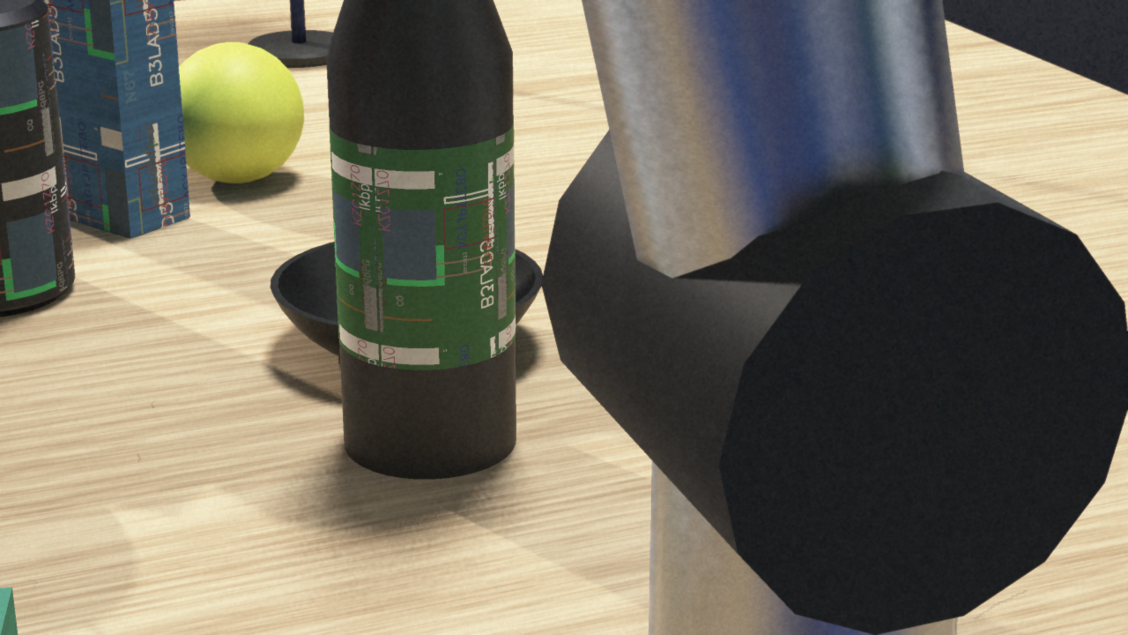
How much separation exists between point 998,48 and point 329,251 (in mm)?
553

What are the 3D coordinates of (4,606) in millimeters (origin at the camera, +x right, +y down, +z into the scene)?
(-148, 76, 516)

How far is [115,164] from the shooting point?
2.820ft

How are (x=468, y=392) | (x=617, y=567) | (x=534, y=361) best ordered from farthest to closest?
(x=534, y=361) → (x=468, y=392) → (x=617, y=567)

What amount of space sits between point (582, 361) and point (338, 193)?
0.258 metres

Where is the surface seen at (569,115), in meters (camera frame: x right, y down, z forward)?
(0.003, -0.109, 1.050)

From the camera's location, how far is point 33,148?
768 mm

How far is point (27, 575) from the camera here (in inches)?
23.40

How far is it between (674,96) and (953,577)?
0.332 feet

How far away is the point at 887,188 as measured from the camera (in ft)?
1.091

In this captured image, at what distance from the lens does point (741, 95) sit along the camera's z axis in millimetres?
322

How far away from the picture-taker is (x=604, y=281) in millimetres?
372

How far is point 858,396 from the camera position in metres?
0.330

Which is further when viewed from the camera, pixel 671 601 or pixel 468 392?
pixel 468 392

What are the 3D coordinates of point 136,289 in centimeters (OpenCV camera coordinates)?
(-17.8, -1.2, 81.3)

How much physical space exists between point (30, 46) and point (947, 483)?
51.3 cm

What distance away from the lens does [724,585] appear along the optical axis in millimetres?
369

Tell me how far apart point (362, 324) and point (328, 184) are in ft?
1.022

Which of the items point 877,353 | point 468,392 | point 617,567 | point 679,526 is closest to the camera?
point 877,353

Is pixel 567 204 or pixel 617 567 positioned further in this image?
pixel 617 567

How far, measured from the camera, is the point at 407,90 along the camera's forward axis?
60.3 cm

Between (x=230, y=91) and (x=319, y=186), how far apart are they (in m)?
0.066
